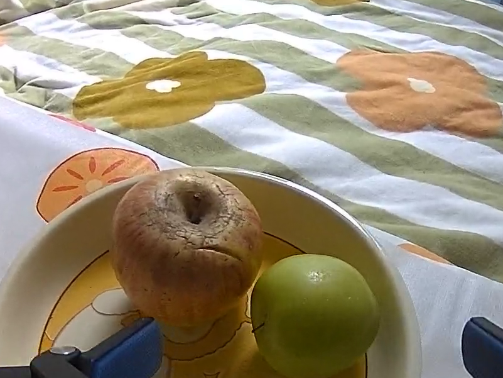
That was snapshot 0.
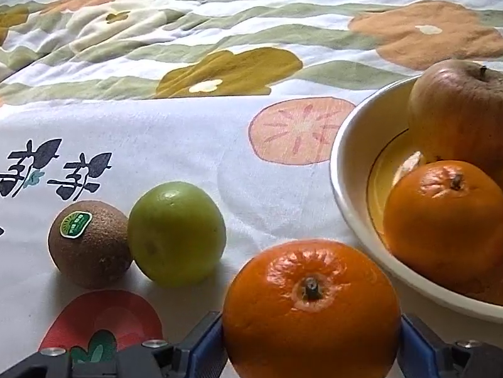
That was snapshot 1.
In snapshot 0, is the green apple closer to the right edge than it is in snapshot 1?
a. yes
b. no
a.
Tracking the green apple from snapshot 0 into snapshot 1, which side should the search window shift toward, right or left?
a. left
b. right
a.
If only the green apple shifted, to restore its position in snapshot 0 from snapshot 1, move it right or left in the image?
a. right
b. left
a.
